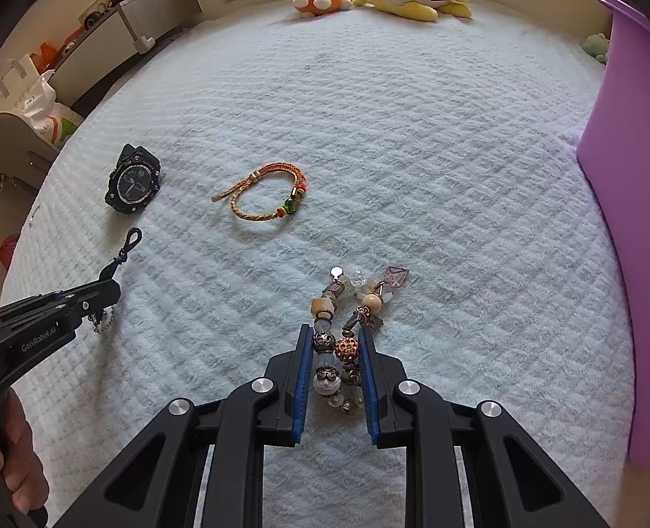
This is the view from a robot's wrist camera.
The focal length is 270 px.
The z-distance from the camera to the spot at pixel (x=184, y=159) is 22.2 cm.
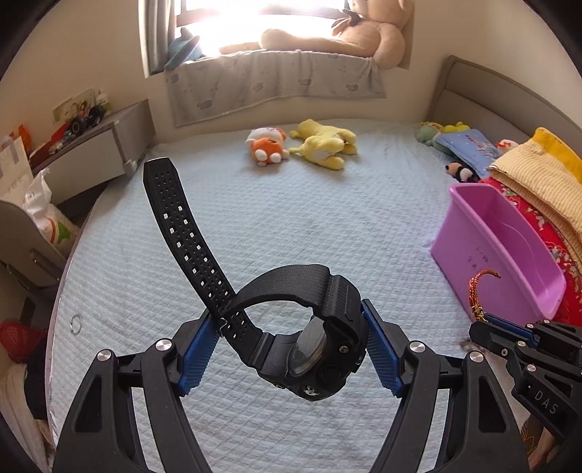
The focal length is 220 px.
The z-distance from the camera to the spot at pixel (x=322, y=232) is 52.0 cm.
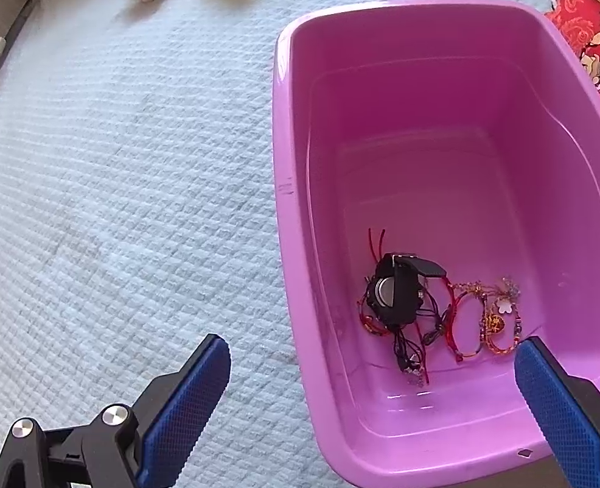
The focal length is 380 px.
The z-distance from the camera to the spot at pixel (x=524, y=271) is 35.3 cm.
